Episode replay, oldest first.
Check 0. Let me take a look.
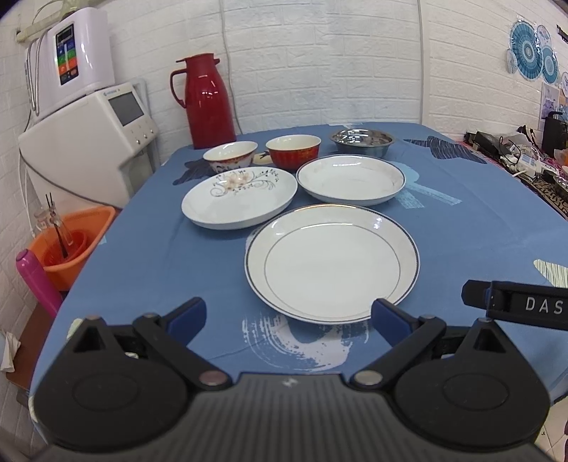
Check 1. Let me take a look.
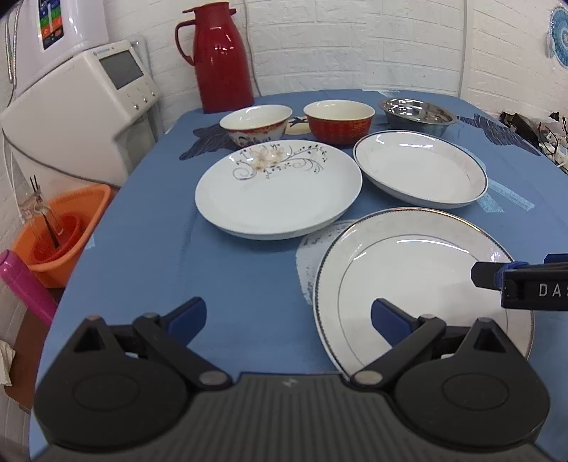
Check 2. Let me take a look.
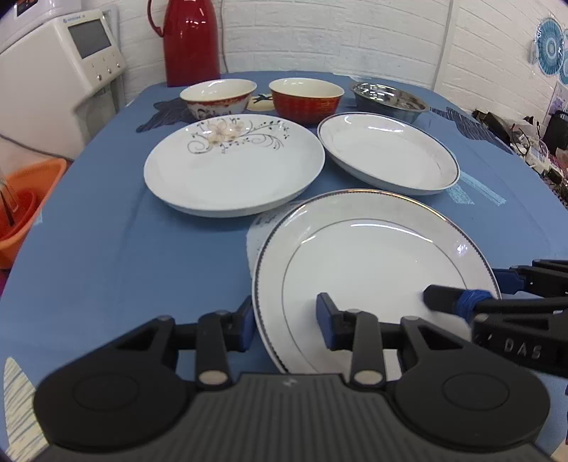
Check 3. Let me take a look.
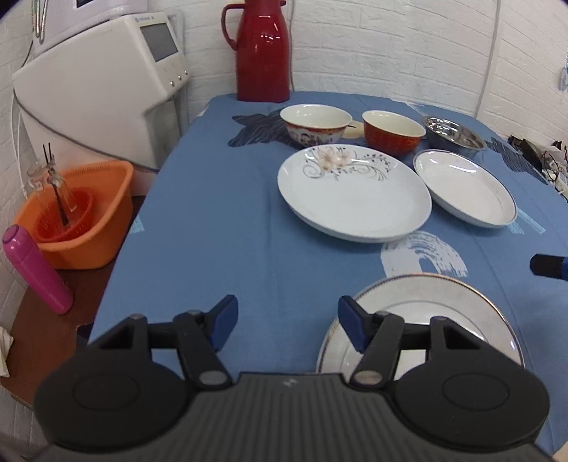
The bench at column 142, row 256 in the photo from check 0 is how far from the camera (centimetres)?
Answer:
roughly 33.1 cm
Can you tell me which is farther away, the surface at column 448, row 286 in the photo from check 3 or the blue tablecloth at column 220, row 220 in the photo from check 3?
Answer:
the blue tablecloth at column 220, row 220 in the photo from check 3
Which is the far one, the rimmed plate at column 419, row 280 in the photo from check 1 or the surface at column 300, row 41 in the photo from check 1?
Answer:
the surface at column 300, row 41 in the photo from check 1
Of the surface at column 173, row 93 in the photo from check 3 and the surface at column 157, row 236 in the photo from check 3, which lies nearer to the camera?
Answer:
the surface at column 157, row 236 in the photo from check 3
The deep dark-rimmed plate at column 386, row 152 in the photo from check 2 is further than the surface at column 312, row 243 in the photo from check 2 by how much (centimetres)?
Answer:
roughly 11.3 cm
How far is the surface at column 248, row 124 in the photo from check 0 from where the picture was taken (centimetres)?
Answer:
roughly 81.4 cm
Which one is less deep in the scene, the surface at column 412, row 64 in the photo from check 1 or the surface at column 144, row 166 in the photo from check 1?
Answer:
the surface at column 144, row 166 in the photo from check 1
